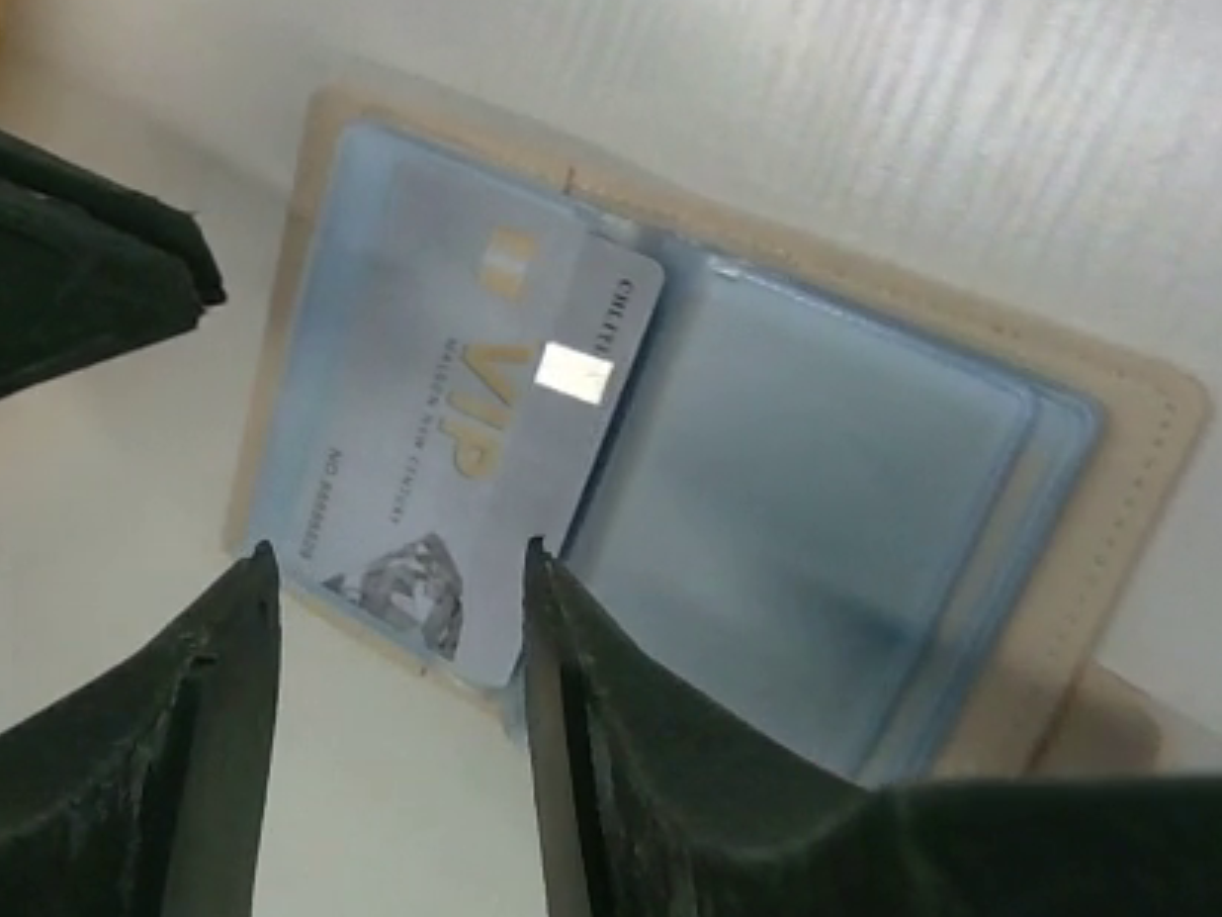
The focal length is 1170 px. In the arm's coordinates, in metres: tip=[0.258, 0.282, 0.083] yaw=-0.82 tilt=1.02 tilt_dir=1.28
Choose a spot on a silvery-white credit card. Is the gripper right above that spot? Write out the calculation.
Silvery-white credit card: pixel (470, 324)
Spot straight below the gripper: (661, 530)
Error right in the picture ≈ -0.041 m
Error up in the picture ≈ 0.037 m
Picture right, in the arm's axes = (cos(yaw), sin(yaw)) = (cos(-0.82), sin(-0.82)) = (0.682, -0.731)
Picture up, in the arm's axes = (-sin(yaw), cos(yaw)) = (0.731, 0.682)
Move = error right × picture right + error up × picture up = -0.041 × (0.682, -0.731) + 0.037 × (0.731, 0.682) = (-0.001, 0.055) m
Goal = tip + move = (0.258, 0.282) + (-0.001, 0.055) = (0.257, 0.337) m
Distance to move = √((-0.001)² + 0.055²) = 0.055 m
Lined up (within 0.02 m)? 0.055 ≥ 0.02, so no
